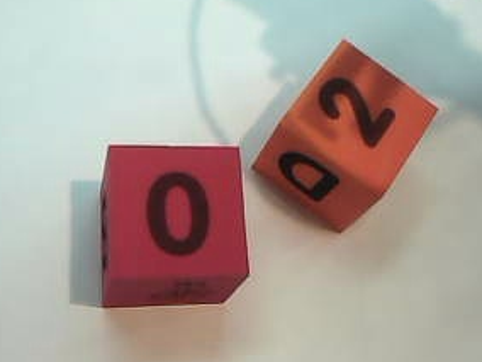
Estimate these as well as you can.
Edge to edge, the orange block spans 4.9 cm.
